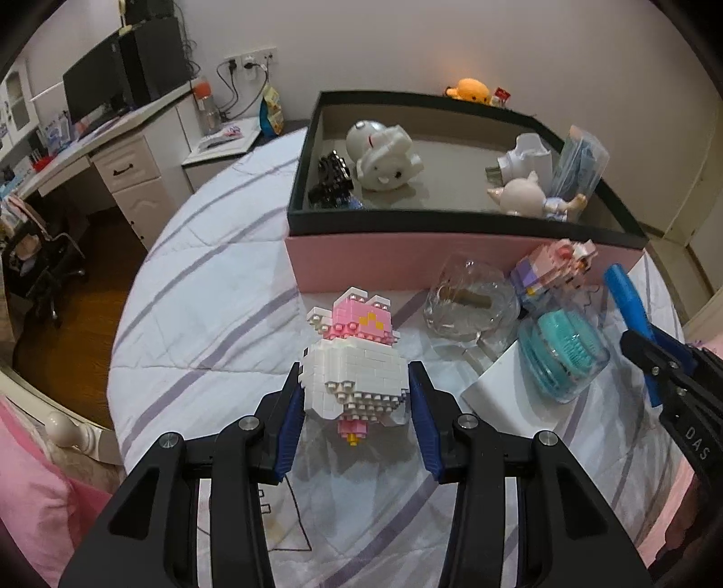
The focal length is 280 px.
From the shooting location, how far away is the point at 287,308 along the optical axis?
0.509 ft

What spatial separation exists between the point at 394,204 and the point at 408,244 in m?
0.086

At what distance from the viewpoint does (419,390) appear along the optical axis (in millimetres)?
91

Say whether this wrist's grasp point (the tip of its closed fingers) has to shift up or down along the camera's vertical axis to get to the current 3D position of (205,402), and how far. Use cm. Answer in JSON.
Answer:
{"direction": "down", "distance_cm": 1.9}

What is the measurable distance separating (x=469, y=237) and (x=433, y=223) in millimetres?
22

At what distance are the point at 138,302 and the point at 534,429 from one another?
25.3 cm

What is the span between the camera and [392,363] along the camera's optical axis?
3.94 inches

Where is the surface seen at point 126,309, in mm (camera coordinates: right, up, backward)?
(-170, -8, -155)

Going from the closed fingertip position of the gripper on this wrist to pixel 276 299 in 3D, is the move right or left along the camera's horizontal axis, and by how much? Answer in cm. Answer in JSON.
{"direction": "left", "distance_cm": 4.6}

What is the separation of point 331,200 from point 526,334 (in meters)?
0.145

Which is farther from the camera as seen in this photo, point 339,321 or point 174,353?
point 174,353

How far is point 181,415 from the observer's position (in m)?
0.116

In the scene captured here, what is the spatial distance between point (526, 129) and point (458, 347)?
0.321 metres

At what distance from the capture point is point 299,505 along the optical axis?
97 millimetres

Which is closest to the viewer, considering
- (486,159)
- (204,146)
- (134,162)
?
(486,159)

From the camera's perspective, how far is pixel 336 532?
0.090 metres

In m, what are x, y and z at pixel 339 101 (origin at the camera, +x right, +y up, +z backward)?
(-0.017, 0.218, -0.254)

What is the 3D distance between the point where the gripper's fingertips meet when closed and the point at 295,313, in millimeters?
48

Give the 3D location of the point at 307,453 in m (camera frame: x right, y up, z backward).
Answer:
(-0.021, -0.070, -0.111)

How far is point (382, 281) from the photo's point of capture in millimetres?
156

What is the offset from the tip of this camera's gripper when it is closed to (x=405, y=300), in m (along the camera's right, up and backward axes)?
(0.029, 0.033, -0.028)

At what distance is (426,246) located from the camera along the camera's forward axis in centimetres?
13.5

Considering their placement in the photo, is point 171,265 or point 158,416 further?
point 171,265

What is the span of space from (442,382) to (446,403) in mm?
51

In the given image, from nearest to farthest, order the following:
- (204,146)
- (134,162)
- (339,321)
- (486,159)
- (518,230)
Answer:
(339,321)
(518,230)
(486,159)
(134,162)
(204,146)

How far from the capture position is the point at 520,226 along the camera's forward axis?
4.87 inches

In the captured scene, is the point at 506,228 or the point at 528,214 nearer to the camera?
the point at 506,228
